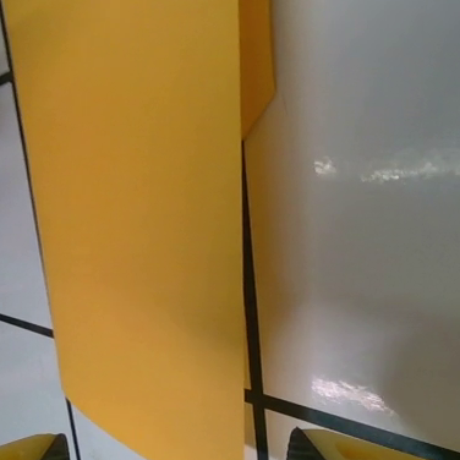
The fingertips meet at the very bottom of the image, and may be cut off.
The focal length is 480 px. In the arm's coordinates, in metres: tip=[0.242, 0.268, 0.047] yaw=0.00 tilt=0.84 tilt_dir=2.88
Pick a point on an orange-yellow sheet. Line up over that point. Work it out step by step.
Orange-yellow sheet: pixel (126, 64)
Going straight down, the gripper lands at: (288, 391)
Error right in the picture ≈ -0.048 m
Error up in the picture ≈ 0.079 m
Picture right, in the arm's axes = (cos(yaw), sin(yaw)) = (cos(0.00), sin(0.00)) = (1.000, 0.000)
Picture up, in the arm's axes = (-sin(yaw), cos(yaw)) = (0.000, 1.000)
Move = error right * picture right + error up * picture up = -0.048 * (1.000, 0.000) + 0.079 * (0.000, 1.000) = (-0.048, 0.079) m
New position = tip + move = (0.242, 0.268) + (-0.048, 0.079) = (0.194, 0.347) m
Length of the move = sqrt((-0.048)^2 + 0.079^2) = 0.092 m
Lined up before moving (within 0.02 m)? 0.092 >= 0.02, so no
